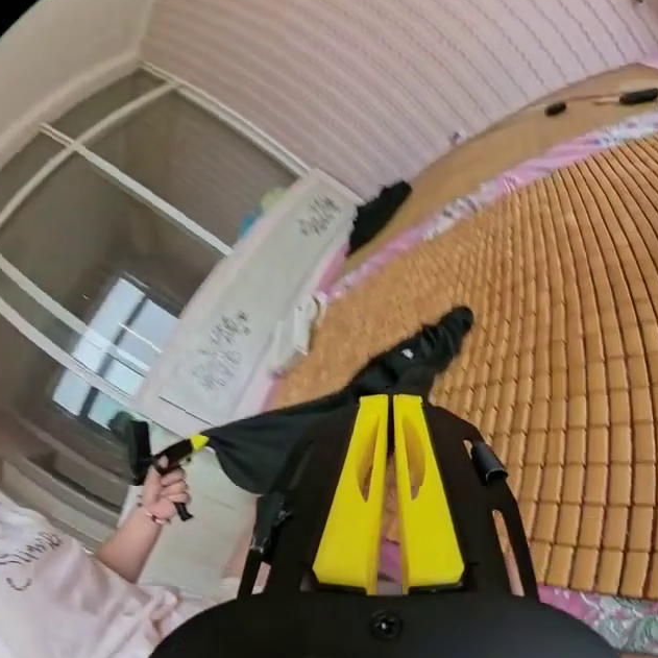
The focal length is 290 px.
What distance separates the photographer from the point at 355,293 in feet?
3.845

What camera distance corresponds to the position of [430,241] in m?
0.876

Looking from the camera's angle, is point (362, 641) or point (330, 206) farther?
point (330, 206)

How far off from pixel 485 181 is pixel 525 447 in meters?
0.896

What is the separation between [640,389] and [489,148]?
1.287 meters

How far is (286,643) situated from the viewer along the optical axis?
31 mm

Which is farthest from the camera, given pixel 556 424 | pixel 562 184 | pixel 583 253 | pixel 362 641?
pixel 562 184

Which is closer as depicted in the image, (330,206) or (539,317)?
(539,317)

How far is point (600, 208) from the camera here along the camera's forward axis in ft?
1.185

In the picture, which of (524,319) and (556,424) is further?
(524,319)

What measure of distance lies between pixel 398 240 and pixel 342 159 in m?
0.999

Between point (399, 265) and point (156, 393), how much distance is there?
1.174m

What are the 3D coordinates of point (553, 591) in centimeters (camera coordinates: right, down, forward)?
(19.5, 22.9, 13.4)

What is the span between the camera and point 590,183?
41.6 cm

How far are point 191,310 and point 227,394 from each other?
454mm

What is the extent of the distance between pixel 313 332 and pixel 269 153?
3.946 ft

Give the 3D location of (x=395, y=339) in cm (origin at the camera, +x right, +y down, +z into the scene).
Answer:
(15.5, 2.2, 67.4)

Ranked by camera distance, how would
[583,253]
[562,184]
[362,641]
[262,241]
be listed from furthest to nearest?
[262,241] → [562,184] → [583,253] → [362,641]

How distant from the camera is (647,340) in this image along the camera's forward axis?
0.640ft

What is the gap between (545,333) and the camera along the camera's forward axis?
33.0 cm

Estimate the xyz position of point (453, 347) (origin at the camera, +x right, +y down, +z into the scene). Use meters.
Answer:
(0.208, 0.026, 0.463)

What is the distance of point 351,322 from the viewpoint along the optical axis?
0.992 metres

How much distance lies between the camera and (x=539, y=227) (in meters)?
0.473
